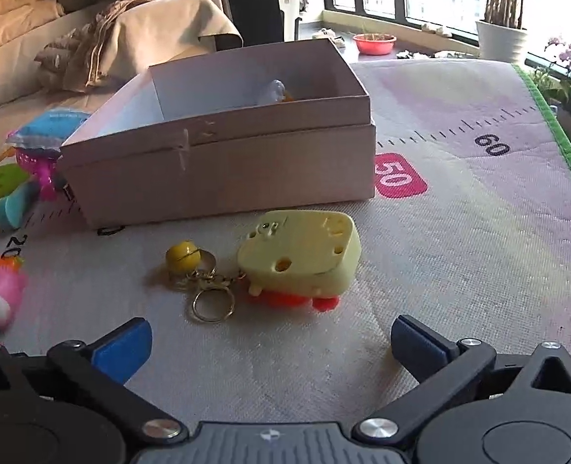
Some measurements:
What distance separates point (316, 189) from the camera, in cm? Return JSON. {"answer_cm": 21.9}
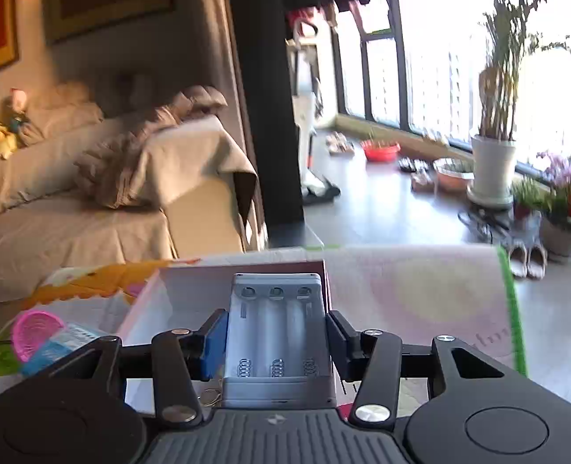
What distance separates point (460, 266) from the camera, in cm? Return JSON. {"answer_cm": 37.6}
